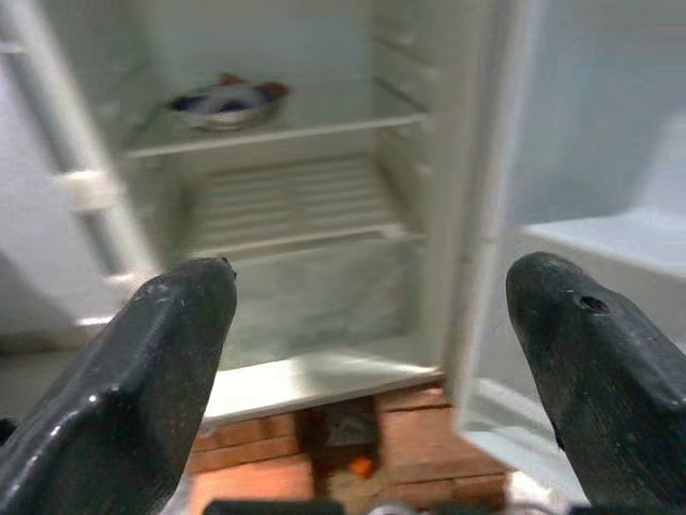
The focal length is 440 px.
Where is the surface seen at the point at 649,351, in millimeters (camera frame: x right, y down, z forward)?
(44, 14, 63)

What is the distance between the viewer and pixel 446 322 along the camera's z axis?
60.8cm

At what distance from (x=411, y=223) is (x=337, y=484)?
524mm

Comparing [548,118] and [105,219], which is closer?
[548,118]

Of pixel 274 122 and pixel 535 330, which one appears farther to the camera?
pixel 274 122

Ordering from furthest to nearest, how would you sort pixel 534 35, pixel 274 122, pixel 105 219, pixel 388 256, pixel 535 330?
pixel 388 256, pixel 274 122, pixel 105 219, pixel 534 35, pixel 535 330

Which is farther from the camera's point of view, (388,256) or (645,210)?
(388,256)

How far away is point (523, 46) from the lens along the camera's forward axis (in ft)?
1.05

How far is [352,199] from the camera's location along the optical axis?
28.45 inches

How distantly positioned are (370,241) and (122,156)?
0.34 metres

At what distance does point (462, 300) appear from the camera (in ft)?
1.91

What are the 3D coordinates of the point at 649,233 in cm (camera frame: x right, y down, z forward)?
(25.6, -2.1, 36.6)

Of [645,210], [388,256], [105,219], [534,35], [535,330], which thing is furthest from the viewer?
[388,256]

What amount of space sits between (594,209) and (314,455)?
27.46 inches

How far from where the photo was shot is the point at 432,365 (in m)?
0.73

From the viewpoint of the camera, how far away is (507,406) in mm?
521

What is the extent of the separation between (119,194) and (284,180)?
35.3cm

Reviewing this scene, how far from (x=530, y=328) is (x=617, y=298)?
20 millimetres

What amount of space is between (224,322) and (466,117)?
42.9 cm

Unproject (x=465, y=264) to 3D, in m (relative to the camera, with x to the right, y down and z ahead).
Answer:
(0.151, 0.009, 0.549)

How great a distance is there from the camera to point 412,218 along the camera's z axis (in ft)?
2.21

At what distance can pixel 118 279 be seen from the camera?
1.622 ft

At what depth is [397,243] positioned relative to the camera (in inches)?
25.92
